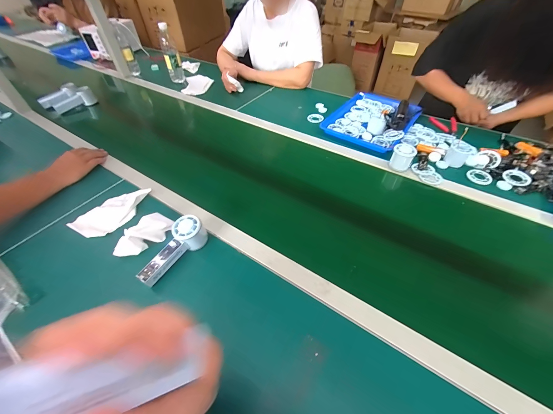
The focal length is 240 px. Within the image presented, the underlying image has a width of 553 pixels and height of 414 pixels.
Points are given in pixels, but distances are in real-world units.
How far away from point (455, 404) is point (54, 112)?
1.515 meters

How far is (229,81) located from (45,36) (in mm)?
1657

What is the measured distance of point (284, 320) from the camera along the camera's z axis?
0.540 meters

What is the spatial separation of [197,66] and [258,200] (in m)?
0.813

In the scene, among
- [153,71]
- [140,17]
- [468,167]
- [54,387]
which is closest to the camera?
[54,387]

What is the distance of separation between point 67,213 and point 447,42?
134.4 cm

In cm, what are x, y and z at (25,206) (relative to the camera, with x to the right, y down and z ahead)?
(-62.2, 0.0, 59.9)

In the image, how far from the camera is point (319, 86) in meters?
2.579

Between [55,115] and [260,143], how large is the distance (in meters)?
0.846

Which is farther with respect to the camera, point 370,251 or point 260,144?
point 370,251

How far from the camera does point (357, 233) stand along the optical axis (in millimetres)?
1253

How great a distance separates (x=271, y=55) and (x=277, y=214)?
2.519 feet

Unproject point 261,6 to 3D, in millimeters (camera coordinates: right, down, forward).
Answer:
(-70, -920, 1109)

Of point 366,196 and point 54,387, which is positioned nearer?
point 54,387

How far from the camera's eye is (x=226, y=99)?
3.410ft

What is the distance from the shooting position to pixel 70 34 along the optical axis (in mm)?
1848

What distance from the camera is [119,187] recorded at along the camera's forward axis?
66.1 centimetres

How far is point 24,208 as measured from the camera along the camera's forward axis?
0.596m

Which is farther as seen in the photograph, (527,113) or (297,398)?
(527,113)

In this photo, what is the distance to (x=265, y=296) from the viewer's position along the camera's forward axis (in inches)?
21.13

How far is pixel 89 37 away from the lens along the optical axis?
1314 mm

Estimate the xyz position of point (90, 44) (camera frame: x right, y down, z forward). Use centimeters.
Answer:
(-103.8, -90.5, 134.6)

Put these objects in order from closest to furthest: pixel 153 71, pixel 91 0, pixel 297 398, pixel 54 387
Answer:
pixel 54 387
pixel 297 398
pixel 91 0
pixel 153 71
